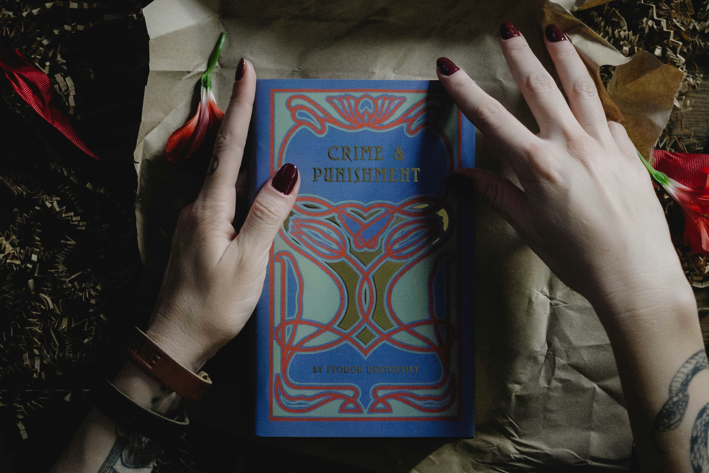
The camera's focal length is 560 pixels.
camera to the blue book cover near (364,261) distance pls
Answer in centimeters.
34.1 cm
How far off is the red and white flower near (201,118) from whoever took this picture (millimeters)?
348 mm
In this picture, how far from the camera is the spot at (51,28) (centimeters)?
36.0 cm
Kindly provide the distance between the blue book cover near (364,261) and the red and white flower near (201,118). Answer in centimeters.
13.5 cm
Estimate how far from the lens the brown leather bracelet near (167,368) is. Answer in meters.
0.315 m
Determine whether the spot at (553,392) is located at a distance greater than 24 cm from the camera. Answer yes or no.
Yes
